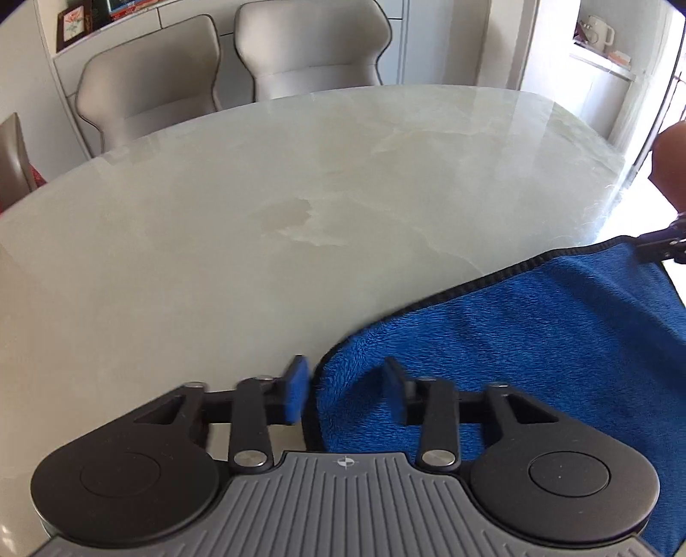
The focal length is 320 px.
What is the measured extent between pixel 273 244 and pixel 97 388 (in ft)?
0.51

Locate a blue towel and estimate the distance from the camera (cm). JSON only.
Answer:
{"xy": [536, 343], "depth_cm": 17.3}

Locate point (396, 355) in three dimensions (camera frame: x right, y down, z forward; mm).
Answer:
(29, 36, 171)

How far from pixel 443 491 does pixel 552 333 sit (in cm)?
17.1

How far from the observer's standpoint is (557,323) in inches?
7.09

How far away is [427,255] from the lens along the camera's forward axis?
0.705ft

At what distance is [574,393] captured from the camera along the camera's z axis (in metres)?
0.15

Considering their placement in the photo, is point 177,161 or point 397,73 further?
point 397,73

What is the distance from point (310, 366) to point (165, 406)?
0.336ft

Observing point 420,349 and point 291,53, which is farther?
point 291,53

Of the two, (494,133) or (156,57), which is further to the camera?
(156,57)

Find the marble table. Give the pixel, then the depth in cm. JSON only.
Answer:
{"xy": [257, 214], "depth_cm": 22.7}

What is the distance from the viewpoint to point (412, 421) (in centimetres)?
9.9

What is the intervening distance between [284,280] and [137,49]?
92.0cm

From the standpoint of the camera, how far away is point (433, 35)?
931 mm

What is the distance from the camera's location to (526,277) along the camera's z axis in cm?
20.2

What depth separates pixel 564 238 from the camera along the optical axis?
230mm

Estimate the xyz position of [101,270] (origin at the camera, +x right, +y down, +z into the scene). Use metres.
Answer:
(-0.188, -0.015, 0.198)

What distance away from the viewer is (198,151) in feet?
0.88
